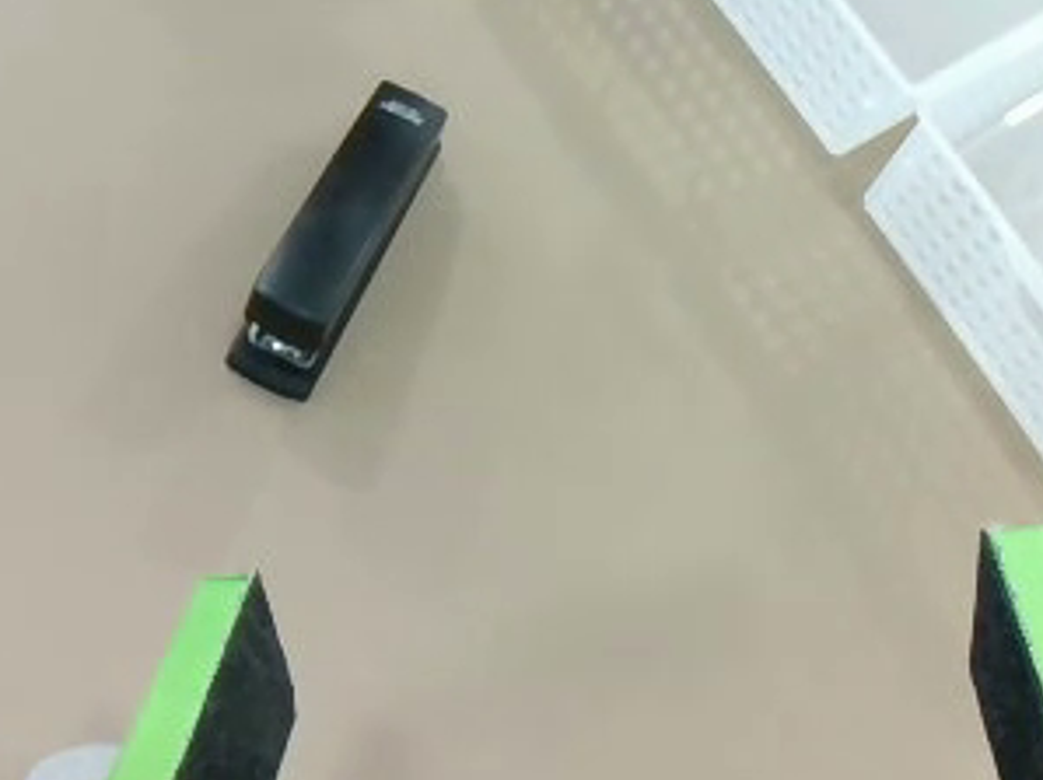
Give the true size of the stapler along its longest axis. Give it in millimeters. Return JSON.
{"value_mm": 119}
Is the stapler's width bigger than 73 mm? Return JSON.
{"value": false}
Find the distance between the stapler and the camera. Give it in millimeters. Return JSON.
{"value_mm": 421}
